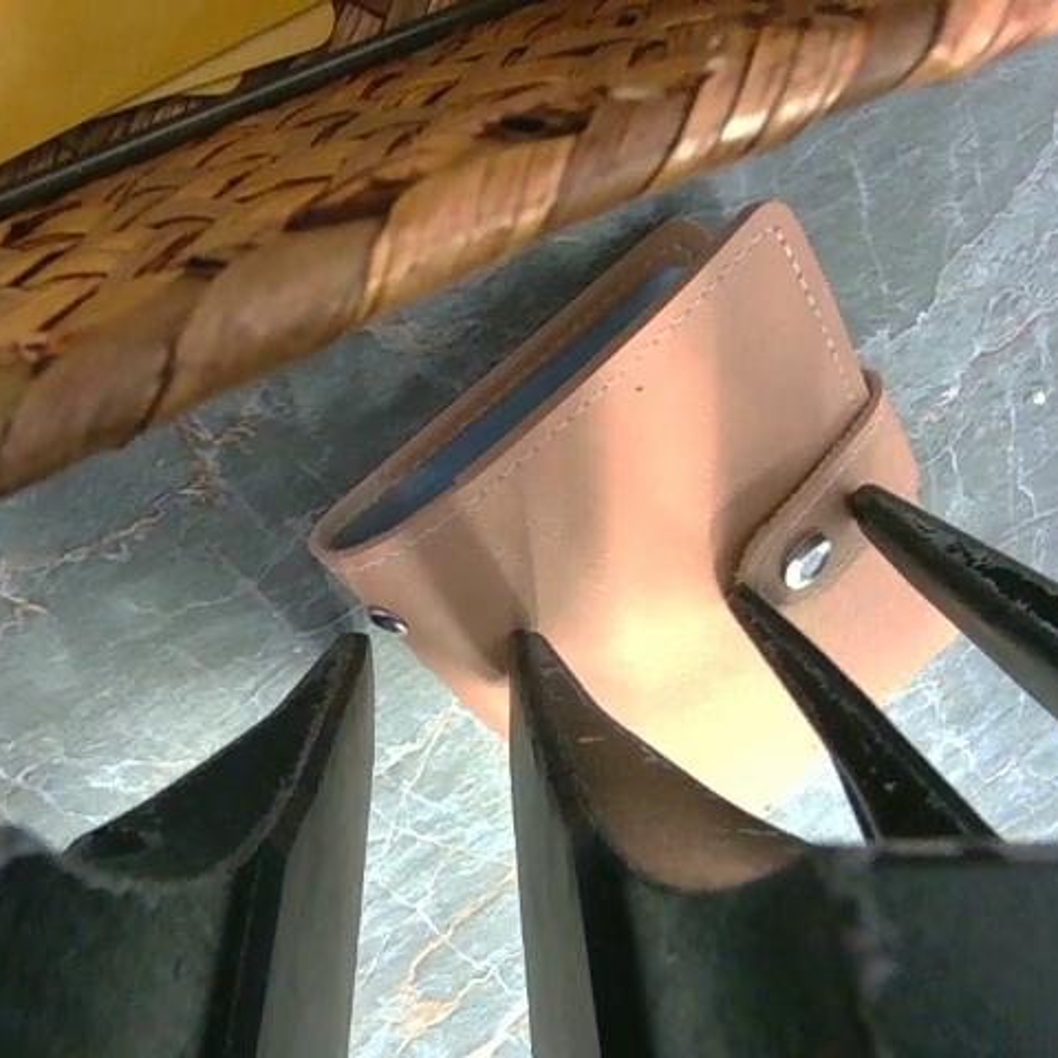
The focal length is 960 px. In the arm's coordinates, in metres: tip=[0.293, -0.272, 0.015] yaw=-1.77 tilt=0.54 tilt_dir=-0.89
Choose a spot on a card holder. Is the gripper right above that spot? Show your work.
Card holder: at (631, 474)
Spot straight below the gripper: (437, 650)
Offset right in the image ≈ 0.024 m
Offset up in the image ≈ 0.032 m
Image right, in the arm's axes = (cos(yaw), sin(yaw)) = (cos(-1.77), sin(-1.77)) = (-0.198, -0.980)
Image up, in the arm's axes = (-sin(yaw), cos(yaw)) = (0.980, -0.198)
Move = offset right · image right + offset up · image up = 0.024 · (-0.198, -0.980) + 0.032 · (0.980, -0.198) = (0.027, -0.030) m
Goal = tip + move = (0.293, -0.272) + (0.027, -0.030) = (0.320, -0.302) m
Distance to move = √(0.027² + (-0.030)²) = 0.040 m
Lined up (within 0.02 m)? 0.040 ≥ 0.02, so no
